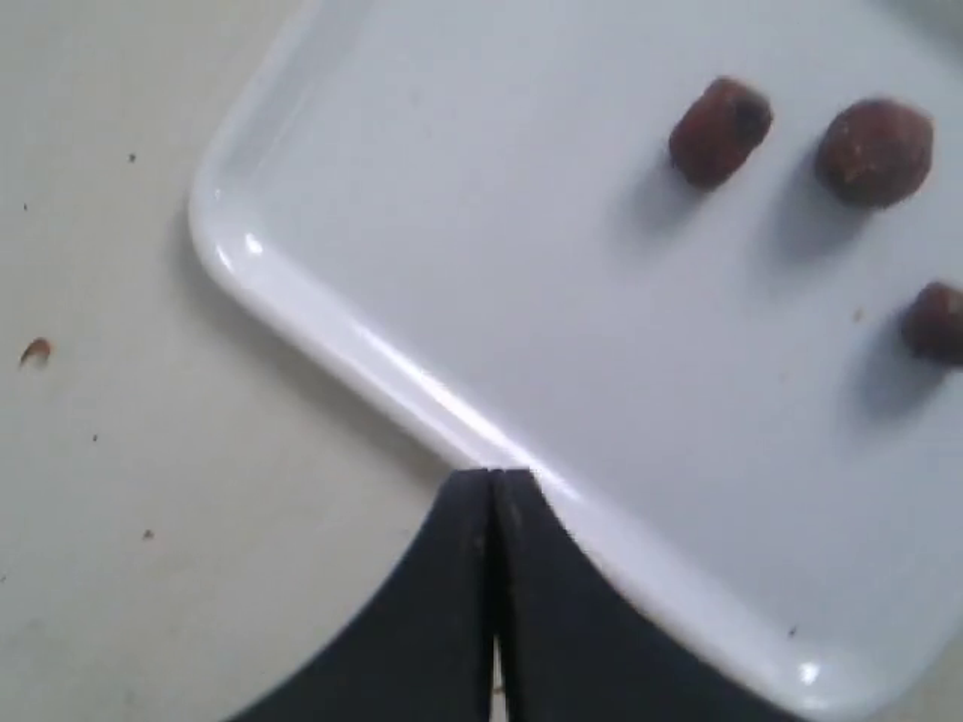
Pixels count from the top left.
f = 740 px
### Up-down offset from the TCP line to the white tray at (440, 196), per the wrist camera? Tell me briefly.
3.0 centimetres up relative to the gripper axis.

### Is the pointing axis of your fingers within 5 centimetres of the wrinkled red-brown date at (727, 124)?
no

### distance left right from fingers to the white tray? Tell me briefly.
Best guess: 1.4 centimetres left.

### The white tray: how far in front of the fingers, along the direction the hand points? Tell me briefly.
Roughly 12.6 centimetres.

### How far ahead of the fingertips, along the gripper's axis, is the wrinkled red-brown date at (727, 124)? Tell me briefly.
10.4 centimetres in the pointing direction.

